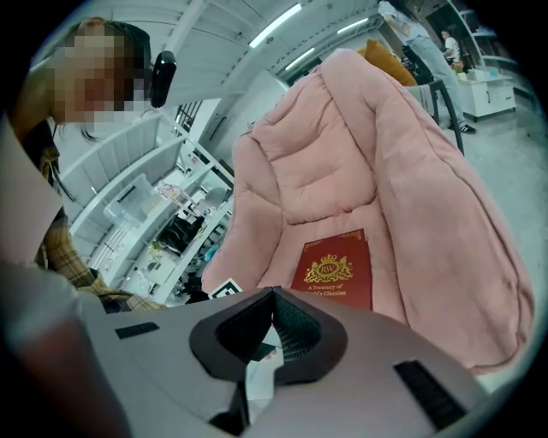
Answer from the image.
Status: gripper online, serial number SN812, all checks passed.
For this image, determine the depth of the book located at (x=336, y=269). (in metres) ~0.25 m
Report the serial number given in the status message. The serial number is SN812.
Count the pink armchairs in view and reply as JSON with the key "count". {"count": 1}
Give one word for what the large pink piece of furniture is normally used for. Sitting
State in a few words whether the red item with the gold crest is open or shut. It is shut.
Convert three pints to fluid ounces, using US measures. Three US pints equal 48 US fluid ounces.
